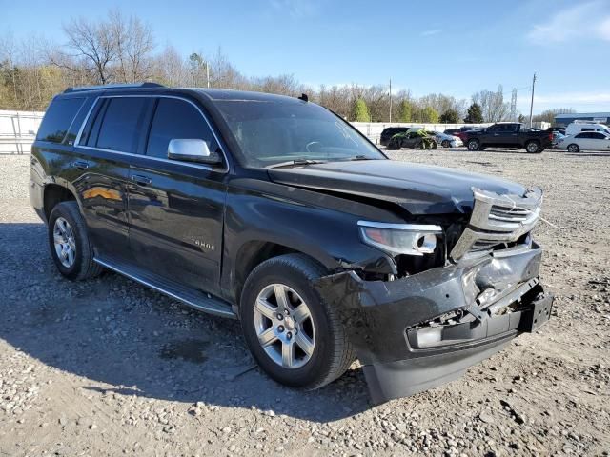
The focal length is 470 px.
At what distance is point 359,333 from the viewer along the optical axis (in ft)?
8.67

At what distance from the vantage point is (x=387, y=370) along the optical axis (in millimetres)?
2613

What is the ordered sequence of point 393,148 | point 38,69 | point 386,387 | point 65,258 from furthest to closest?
point 38,69
point 393,148
point 65,258
point 386,387

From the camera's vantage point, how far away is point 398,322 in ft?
8.34

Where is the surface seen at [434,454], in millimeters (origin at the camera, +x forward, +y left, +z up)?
(2547, -693, -1215)

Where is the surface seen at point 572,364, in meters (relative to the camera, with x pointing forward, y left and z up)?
(3.49, -1.96, -1.00)

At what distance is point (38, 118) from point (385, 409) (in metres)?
28.0

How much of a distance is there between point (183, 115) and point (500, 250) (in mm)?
2662

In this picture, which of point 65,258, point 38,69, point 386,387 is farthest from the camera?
point 38,69

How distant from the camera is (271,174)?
3.24m

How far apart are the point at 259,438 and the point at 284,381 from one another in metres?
0.47

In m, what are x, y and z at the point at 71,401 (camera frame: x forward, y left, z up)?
(3.00, 1.48, -1.09)

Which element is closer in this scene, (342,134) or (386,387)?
(386,387)

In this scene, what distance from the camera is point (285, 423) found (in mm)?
2809

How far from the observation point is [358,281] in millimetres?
2588

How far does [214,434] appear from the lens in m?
2.70

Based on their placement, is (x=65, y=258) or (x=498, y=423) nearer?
(x=498, y=423)

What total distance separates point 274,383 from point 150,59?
50.1m

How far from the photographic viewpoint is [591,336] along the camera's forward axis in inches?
155

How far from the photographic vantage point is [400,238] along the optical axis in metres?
2.61

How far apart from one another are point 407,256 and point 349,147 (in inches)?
72.4

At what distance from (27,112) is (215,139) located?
2775cm

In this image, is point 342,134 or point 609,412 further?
point 342,134
